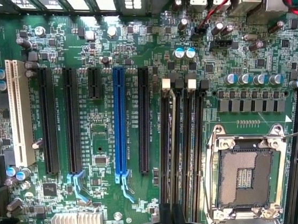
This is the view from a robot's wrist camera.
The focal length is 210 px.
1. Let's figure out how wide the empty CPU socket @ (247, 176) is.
roughly 0.049 meters
